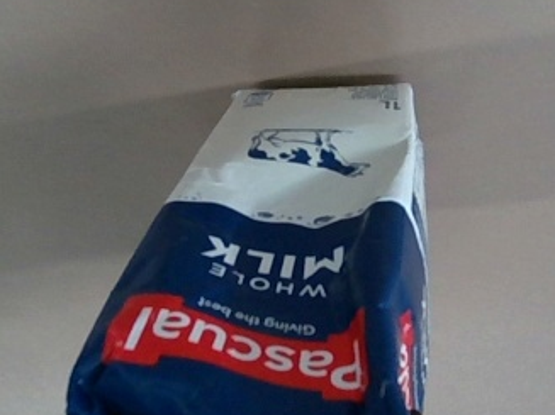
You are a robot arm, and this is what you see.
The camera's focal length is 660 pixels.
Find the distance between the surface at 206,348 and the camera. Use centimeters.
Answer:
The surface at 206,348 sits about 12.8 centimeters away.
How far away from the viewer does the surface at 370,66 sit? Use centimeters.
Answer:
27.6 centimeters, roughly.
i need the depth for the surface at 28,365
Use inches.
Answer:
16.0 inches or so.
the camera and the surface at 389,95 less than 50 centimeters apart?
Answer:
yes
